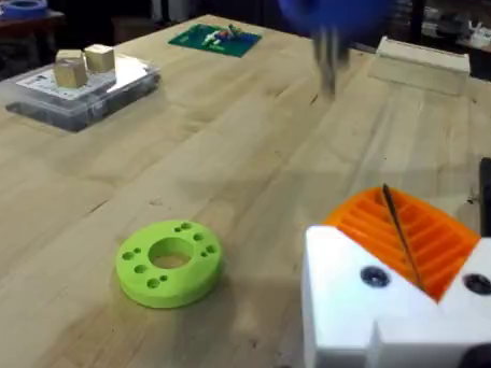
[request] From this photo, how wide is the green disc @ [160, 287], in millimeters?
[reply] 84 millimeters
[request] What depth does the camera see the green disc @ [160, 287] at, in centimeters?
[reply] 30.3 centimeters
